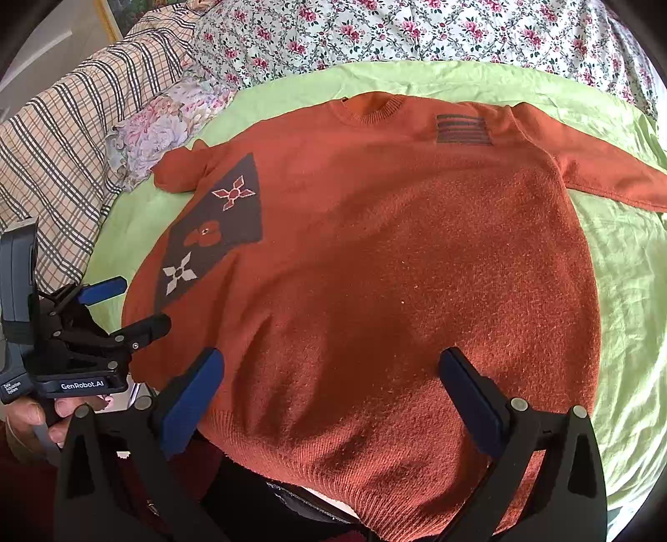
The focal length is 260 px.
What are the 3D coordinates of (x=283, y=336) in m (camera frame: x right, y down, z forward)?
(-0.029, 0.039, 0.156)

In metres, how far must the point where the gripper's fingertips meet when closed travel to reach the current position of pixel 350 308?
0.03

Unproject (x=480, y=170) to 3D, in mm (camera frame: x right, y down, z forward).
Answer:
(133, -92, 185)

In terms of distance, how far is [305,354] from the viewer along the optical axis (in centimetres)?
14.6

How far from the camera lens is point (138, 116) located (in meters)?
0.45

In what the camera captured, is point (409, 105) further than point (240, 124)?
No

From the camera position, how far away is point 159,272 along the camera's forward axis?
239mm

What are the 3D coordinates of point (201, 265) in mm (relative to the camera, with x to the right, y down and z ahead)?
(-119, -8, 217)

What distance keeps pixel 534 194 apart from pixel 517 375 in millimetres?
147

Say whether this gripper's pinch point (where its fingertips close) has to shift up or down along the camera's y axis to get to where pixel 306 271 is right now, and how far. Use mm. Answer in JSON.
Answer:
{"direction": "up", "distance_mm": 39}

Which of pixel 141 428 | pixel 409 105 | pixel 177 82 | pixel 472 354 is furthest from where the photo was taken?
pixel 177 82

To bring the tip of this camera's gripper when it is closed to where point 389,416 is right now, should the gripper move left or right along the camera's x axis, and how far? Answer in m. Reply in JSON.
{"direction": "right", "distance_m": 0.028}

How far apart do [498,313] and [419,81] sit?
1.800 ft

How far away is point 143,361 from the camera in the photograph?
17.5 centimetres

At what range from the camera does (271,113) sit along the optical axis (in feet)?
1.59

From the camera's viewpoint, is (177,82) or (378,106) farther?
(177,82)

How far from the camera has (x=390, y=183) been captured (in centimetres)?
21.3

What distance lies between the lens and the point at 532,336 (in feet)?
0.34

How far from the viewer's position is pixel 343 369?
0.13 m

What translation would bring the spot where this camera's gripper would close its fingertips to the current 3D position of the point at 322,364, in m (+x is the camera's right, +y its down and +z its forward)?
(-0.005, 0.014, 0.010)

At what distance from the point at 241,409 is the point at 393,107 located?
1.289 feet

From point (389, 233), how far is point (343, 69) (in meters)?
0.60

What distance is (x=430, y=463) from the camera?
0.293 ft

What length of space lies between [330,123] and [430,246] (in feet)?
0.88

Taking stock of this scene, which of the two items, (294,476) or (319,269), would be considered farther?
(319,269)

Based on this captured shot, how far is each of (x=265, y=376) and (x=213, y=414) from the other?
0.05 metres

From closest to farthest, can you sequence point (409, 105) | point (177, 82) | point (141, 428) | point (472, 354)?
point (141, 428)
point (472, 354)
point (409, 105)
point (177, 82)
